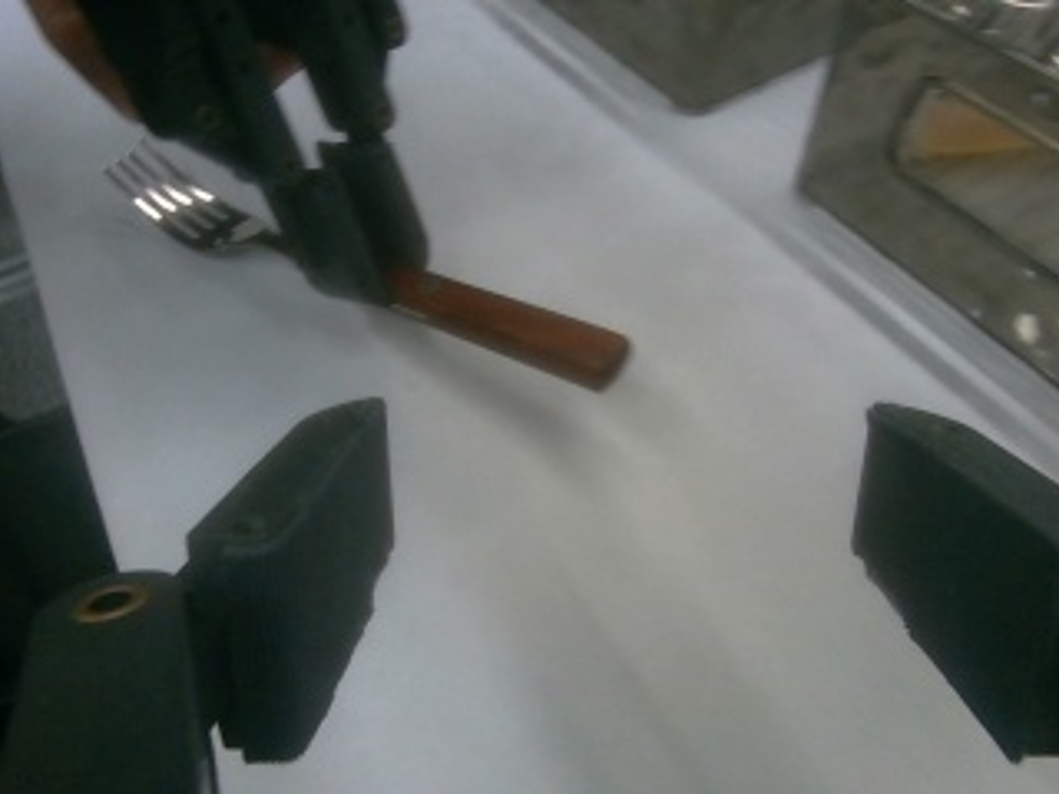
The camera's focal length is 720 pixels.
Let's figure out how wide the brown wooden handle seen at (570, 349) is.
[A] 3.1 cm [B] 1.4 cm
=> [B] 1.4 cm
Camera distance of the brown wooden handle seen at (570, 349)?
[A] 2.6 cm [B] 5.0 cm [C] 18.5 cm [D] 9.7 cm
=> [C] 18.5 cm
